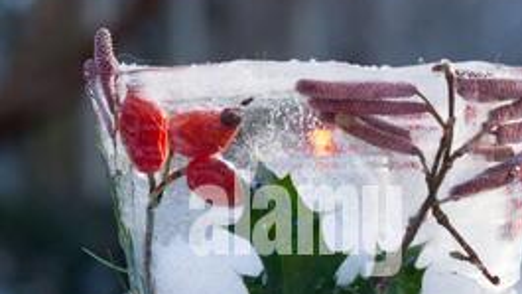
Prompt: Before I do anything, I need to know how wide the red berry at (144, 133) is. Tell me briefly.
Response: 0.013 m, roughly.

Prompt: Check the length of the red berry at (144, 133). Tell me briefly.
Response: Approximately 0.023 m.

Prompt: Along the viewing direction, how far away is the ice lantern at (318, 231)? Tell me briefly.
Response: Around 0.751 m.

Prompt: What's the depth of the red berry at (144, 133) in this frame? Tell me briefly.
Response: Somewhere near 0.762 m.

